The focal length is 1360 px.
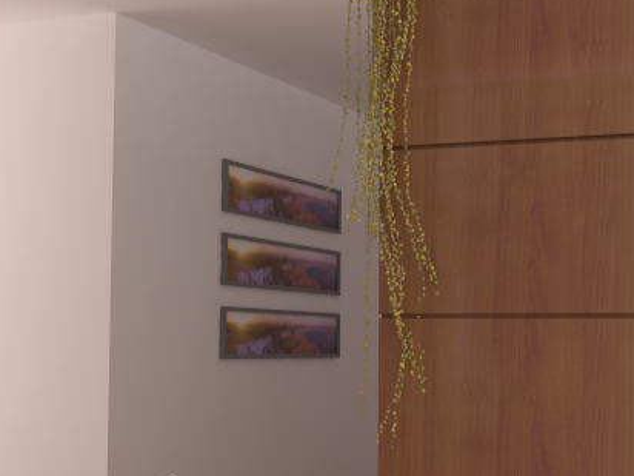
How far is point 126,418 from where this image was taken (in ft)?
18.6

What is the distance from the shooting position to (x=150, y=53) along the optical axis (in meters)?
5.92

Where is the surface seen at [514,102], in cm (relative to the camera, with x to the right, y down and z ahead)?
(46, -31, 315)

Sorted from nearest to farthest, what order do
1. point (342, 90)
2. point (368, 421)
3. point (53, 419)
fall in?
1. point (53, 419)
2. point (342, 90)
3. point (368, 421)

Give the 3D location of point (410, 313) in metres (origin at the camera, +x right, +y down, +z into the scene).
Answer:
(0.22, 0.18, 3.22)

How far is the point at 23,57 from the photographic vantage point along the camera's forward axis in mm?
5846

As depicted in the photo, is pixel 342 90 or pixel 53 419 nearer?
pixel 53 419

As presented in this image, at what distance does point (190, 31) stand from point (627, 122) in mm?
3284

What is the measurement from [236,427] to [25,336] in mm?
1275

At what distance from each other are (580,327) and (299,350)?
4243 mm

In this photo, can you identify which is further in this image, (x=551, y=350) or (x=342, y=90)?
(x=342, y=90)

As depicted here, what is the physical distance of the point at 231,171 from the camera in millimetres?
6562

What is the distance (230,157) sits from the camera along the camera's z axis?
6.57m

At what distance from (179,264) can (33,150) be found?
822mm

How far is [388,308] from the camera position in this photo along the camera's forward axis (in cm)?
324

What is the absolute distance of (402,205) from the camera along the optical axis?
3245 mm

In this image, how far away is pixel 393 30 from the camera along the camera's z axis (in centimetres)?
325

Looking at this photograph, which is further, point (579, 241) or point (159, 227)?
point (159, 227)

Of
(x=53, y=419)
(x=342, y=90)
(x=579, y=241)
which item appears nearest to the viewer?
(x=579, y=241)

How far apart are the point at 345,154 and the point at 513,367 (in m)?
4.84

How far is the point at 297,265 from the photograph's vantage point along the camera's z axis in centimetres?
722

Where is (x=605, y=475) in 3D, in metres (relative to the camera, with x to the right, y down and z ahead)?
(0.64, 0.52, 3.00)

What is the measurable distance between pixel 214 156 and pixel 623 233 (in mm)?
3616
